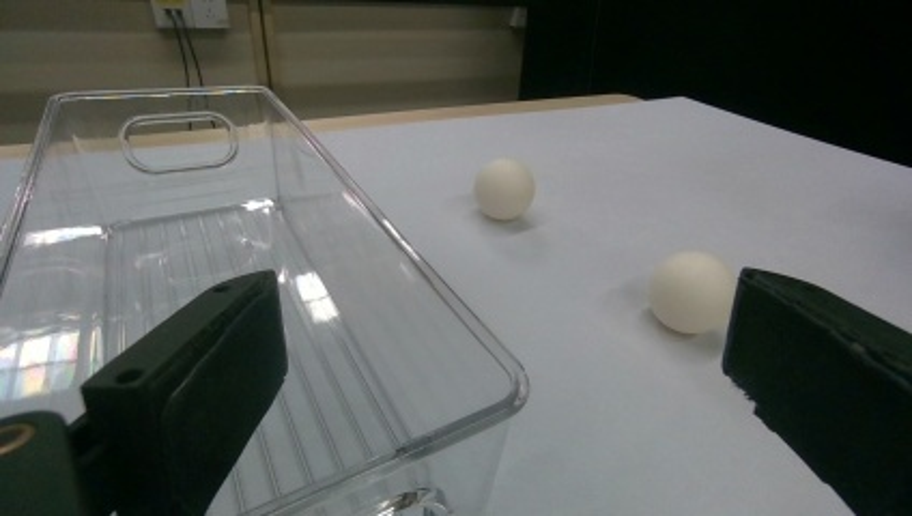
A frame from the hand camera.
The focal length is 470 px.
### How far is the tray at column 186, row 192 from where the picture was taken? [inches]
11.1 inches

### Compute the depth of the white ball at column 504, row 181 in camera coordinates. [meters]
0.288 meters

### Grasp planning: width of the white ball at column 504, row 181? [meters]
0.038 meters

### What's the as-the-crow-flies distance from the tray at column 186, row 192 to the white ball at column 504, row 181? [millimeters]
194 millimeters

